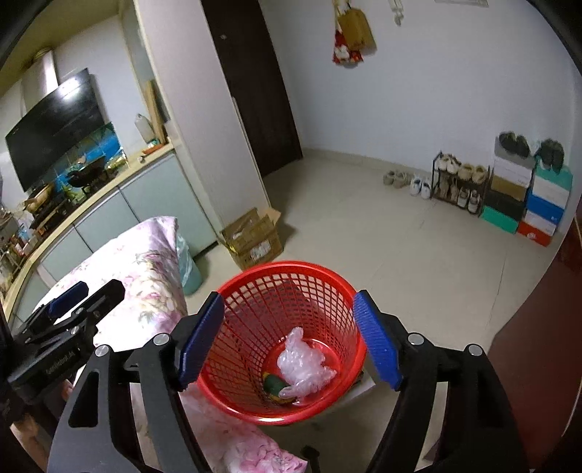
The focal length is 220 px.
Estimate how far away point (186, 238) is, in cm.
133.5
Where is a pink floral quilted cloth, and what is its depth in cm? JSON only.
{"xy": [142, 257], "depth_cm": 37.8}
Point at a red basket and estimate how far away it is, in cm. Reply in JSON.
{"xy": [273, 298], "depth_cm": 32.3}
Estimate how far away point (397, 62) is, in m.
1.06
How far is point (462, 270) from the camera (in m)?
0.87
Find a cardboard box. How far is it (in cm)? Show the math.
Location: (251, 240)
Opposite edges: (231, 255), (275, 224)
Apparent size = sqrt((275 - 231)^2 + (255 - 224)^2) = 54 px
Actual size ≈ 28.5 cm
Depth = focal length * actual size / apparent size = 220 * 28.5 / 54 = 116.1 cm
